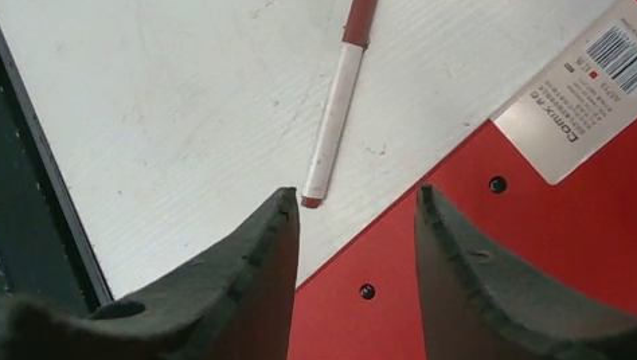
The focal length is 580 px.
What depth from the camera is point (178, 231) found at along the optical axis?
37.6cm

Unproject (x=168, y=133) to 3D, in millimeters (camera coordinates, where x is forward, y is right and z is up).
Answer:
(377, -95, 30)

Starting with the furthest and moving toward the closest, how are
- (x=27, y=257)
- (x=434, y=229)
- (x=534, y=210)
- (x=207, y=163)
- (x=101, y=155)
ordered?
(x=27, y=257) → (x=101, y=155) → (x=207, y=163) → (x=534, y=210) → (x=434, y=229)

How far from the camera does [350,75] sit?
31.0cm

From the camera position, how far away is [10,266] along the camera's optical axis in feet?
1.48

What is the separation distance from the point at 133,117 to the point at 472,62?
0.741ft

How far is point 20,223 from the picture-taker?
0.45m

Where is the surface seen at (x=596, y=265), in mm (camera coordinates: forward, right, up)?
(250, 122, -38)

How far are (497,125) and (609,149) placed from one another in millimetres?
49

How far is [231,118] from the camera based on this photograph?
0.35 m

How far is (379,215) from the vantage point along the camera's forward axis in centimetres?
29.4

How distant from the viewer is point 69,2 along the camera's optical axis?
414 millimetres

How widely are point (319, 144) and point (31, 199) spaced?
24.4cm

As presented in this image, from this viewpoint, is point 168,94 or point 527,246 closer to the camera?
point 527,246

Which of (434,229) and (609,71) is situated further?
(609,71)

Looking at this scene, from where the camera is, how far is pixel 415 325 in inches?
11.39

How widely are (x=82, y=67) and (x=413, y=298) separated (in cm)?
27.9

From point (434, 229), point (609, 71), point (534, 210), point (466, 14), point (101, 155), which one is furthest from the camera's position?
point (101, 155)

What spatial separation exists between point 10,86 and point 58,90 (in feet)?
0.21

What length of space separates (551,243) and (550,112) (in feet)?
0.19

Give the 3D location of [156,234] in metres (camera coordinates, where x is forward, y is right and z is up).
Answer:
(0.384, -0.103, -0.034)

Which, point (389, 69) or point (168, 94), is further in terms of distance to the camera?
point (168, 94)

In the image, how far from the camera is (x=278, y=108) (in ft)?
1.11
